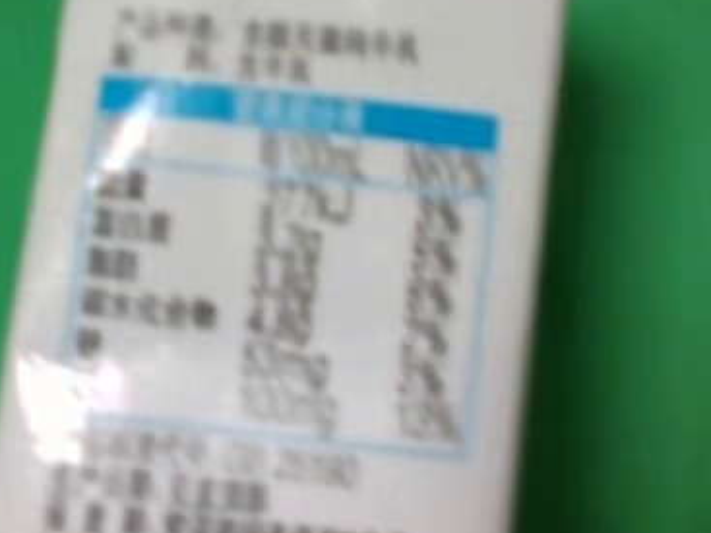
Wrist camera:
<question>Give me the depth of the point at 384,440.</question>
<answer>Looks like 89 mm.</answer>
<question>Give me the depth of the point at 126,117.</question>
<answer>Looks like 88 mm.</answer>
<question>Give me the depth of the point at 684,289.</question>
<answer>Looks like 155 mm.</answer>
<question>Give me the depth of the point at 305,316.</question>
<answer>Looks like 89 mm.</answer>
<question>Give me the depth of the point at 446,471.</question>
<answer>Looks like 89 mm.</answer>
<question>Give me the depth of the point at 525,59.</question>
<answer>Looks like 91 mm.</answer>
